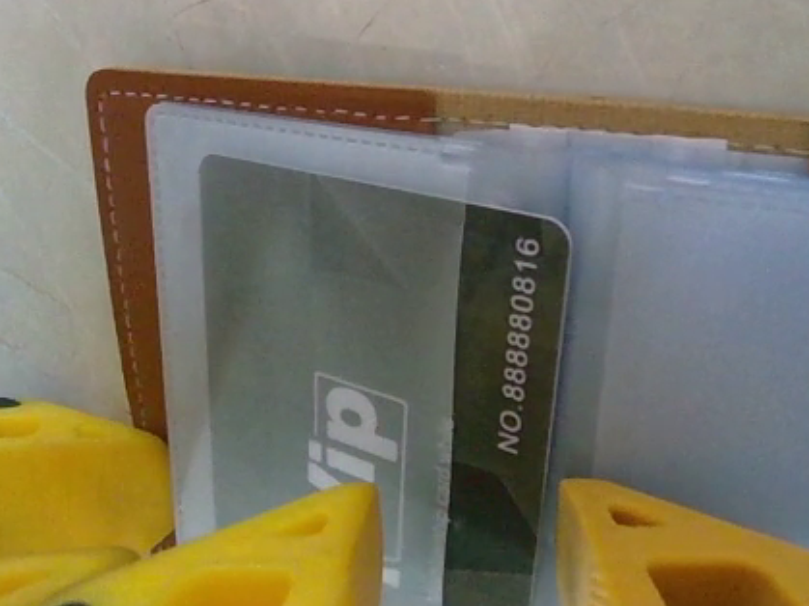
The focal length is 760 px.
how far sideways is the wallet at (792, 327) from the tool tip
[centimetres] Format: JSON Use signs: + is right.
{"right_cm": 3.4}
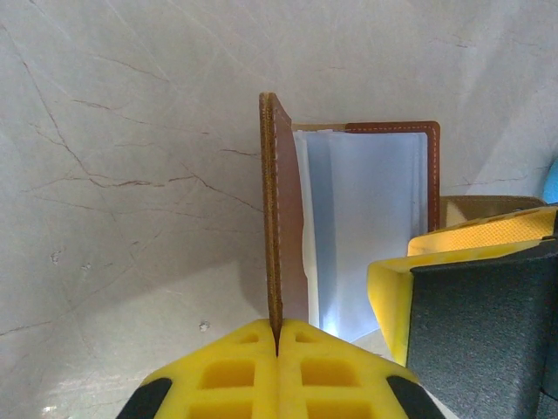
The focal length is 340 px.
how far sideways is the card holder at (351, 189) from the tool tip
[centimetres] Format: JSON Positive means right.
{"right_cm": 3.6}
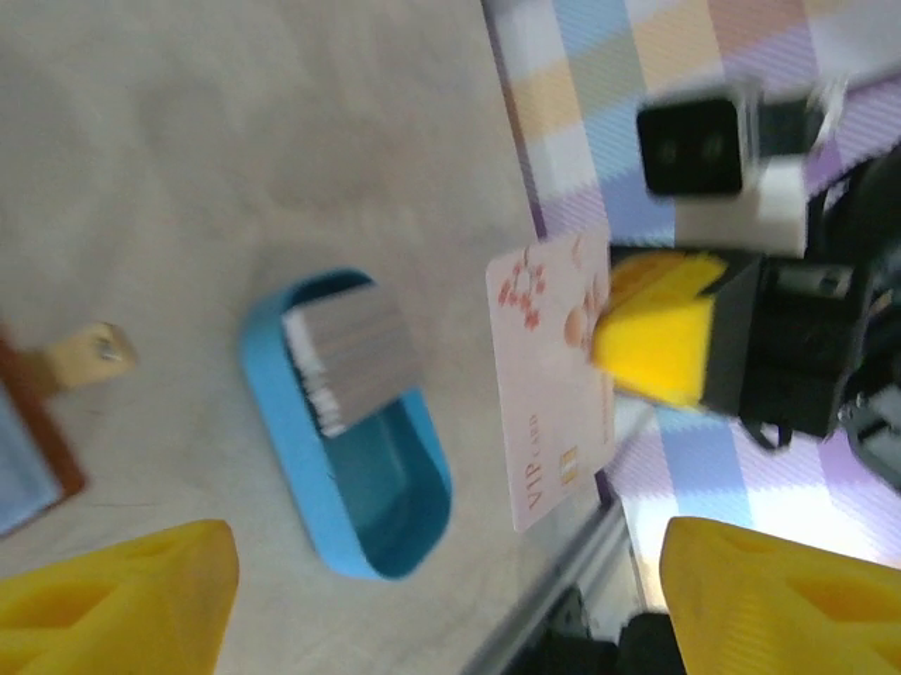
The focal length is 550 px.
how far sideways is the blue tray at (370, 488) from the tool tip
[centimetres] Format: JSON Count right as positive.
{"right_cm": -4.9}
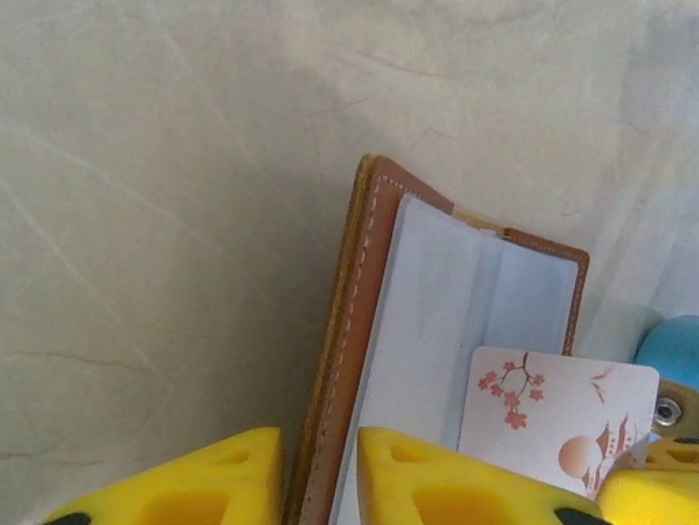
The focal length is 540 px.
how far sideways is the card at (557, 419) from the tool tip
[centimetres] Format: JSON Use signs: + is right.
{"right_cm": 7.0}
